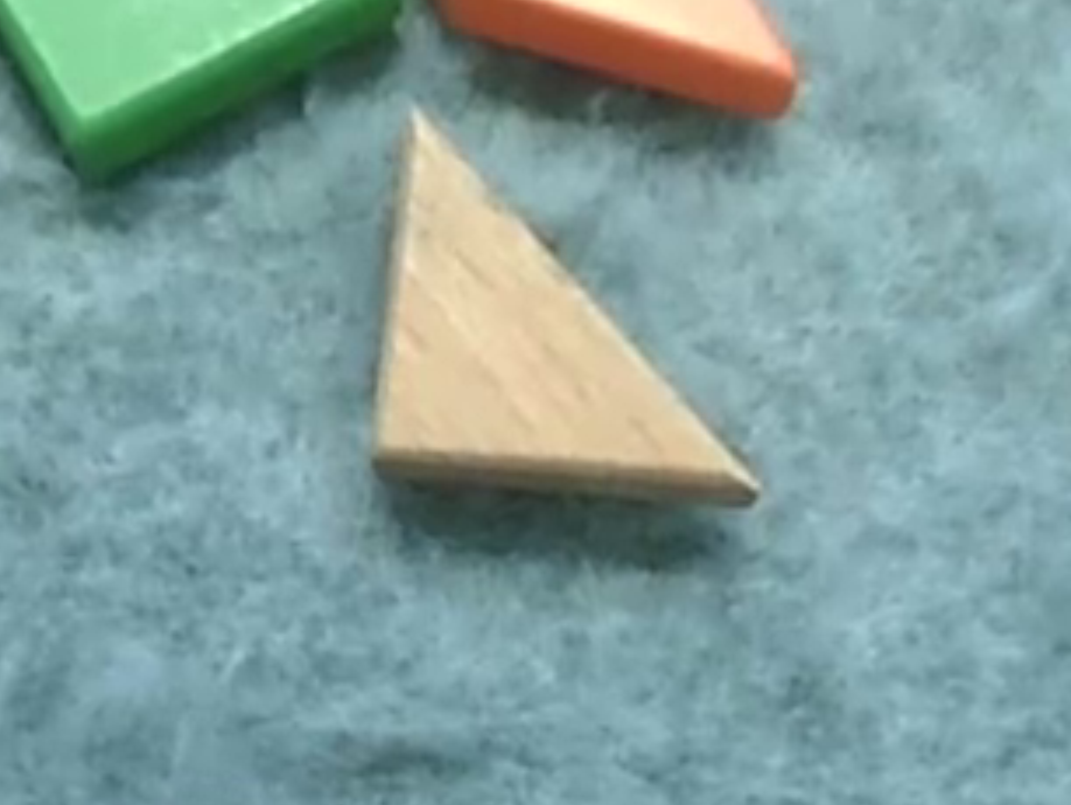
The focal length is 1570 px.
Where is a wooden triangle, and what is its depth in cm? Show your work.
Position in the image: (519, 386)
Edge pixels: (398, 477), (589, 302)
Size in the image = √((589 - 398)² + (477 - 302)²) = 259 px
True size ≈ 2.4 cm
Depth = focal length · true size / size in the image = 1570 · 2.4 / 259 = 14.5 cm
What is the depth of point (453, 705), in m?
0.15
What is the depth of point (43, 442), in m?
0.15
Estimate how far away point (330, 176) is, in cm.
15.8
